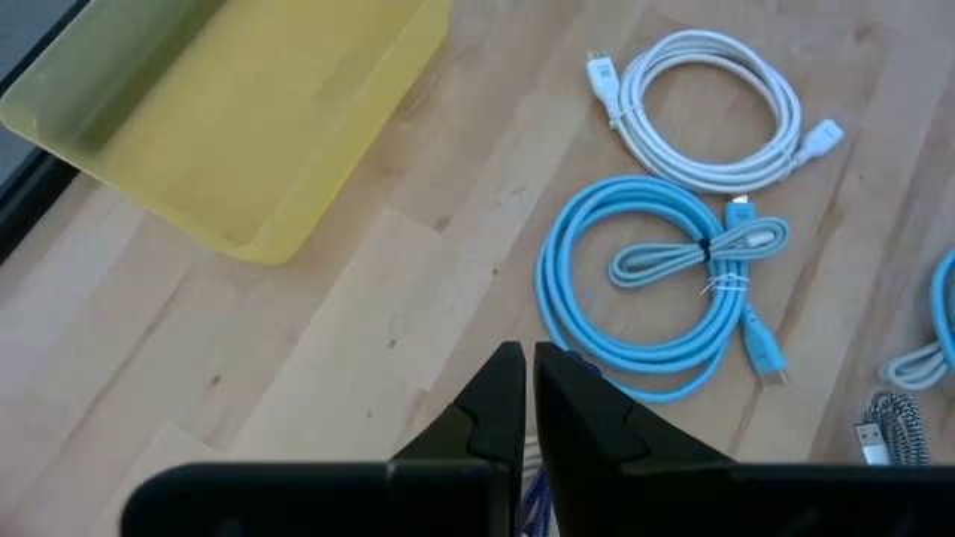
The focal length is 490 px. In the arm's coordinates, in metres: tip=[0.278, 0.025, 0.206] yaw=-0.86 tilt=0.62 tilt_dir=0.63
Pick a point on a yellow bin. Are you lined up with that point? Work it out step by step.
Yellow bin: pixel (214, 102)
Going straight down, the gripper lands at: (479, 391)
Offset right in the picture ≈ -0.194 m
Offset up in the picture ≈ 0.204 m
Picture right, in the arm's axes = (cos(yaw), sin(yaw)) = (cos(-0.86), sin(-0.86)) = (0.652, -0.758)
Picture up, in the arm's axes = (-sin(yaw), cos(yaw)) = (0.758, 0.652)
Move = offset right · picture right + offset up · picture up = -0.194 · (0.652, -0.758) + 0.204 · (0.758, 0.652) = (0.028, 0.280) m
Target = tip + move = (0.278, 0.025) + (0.028, 0.280) = (0.306, 0.305) m
Distance to move = √(0.028² + 0.280²) = 0.281 m
Lined up (within 0.02 m)? 0.281 ≥ 0.02, so no
